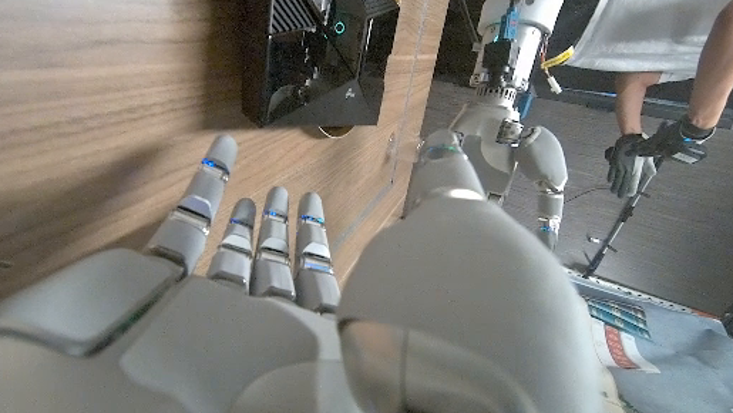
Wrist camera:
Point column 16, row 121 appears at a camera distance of 10.8 cm.
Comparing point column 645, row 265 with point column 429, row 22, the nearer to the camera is point column 429, row 22.
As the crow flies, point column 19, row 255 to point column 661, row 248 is 228.1 cm.
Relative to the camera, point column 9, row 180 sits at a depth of 10.9 cm.
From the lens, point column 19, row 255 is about 11.7 cm away.
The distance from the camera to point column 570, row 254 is 188.4 cm.
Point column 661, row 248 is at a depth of 175.1 cm.
